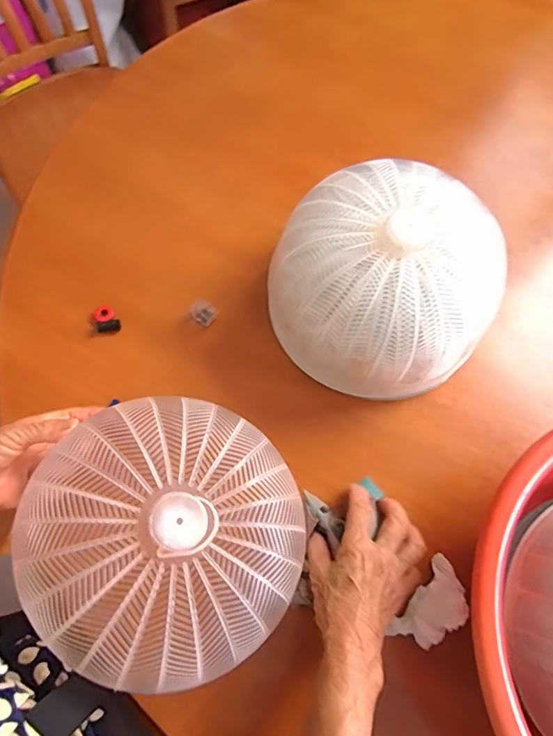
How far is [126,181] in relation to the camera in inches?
24.26

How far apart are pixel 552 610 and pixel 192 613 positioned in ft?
0.929

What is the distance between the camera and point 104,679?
1.096 ft

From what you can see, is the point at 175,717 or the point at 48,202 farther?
the point at 48,202

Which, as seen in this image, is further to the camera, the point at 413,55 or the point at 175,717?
the point at 413,55

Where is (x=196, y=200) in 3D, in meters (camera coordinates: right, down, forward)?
(-0.106, -0.223, 0.630)

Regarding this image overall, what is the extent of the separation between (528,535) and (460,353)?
18.0 centimetres

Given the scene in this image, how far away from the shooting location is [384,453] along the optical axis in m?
0.513

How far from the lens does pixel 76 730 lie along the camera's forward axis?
0.338 metres

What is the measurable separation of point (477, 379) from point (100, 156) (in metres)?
0.550

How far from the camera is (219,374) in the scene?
0.550 metres

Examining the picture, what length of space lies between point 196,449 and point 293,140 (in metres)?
0.515

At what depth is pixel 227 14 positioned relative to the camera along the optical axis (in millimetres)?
782

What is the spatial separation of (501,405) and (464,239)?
0.204 m

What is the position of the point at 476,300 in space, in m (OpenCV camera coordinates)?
(0.195, -0.066, 0.464)

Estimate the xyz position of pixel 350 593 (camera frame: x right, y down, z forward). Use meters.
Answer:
(0.058, 0.177, 0.373)

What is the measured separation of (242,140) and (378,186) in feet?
0.977

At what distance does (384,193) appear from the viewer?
45.9cm

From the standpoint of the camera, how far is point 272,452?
0.414 meters

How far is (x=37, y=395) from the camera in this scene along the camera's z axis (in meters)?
0.527

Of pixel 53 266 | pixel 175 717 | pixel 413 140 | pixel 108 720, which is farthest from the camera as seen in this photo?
pixel 413 140

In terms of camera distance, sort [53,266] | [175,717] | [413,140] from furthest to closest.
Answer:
[413,140], [53,266], [175,717]

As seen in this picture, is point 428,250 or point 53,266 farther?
point 53,266
